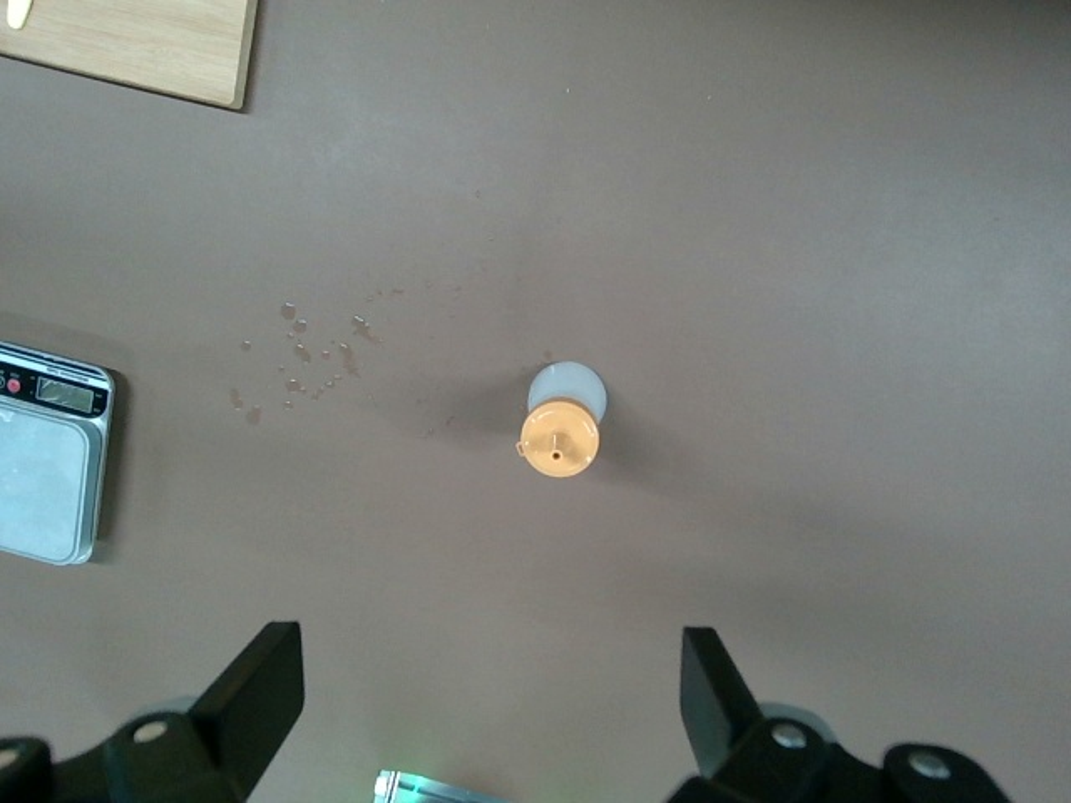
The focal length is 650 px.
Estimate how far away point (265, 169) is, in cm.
57.9
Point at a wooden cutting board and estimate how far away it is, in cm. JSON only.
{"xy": [184, 49], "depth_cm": 55.1}
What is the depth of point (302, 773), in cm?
68.7
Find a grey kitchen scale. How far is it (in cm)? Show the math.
Pixel: (57, 400)
Edges: (56, 357), (56, 564)
Size in the image = 564 - 357 = 207 px
True size ≈ 20.1 cm
Distance from the camera = focal length * true size / size in the image = 650 * 20.1 / 207 = 63.1 cm
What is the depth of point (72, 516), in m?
0.612
